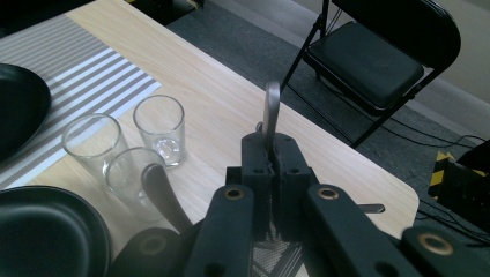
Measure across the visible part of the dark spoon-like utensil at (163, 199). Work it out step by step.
Real size ≈ 1.4 cm
Edge pixels: (154, 204), (173, 194)
Apparent size = √((173 - 154)² + (204 - 194)²) = 21 px
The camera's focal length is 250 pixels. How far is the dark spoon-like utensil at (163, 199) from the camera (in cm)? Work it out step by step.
Depth = focal length × real size / apparent size = 250 × 1.4 / 21 = 16.7 cm
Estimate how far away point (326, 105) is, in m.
1.423
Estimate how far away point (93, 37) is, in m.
0.523
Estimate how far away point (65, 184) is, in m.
0.363
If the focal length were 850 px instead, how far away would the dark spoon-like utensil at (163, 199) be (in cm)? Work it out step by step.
Depth = focal length × real size / apparent size = 850 × 1.4 / 21 = 56.7 cm
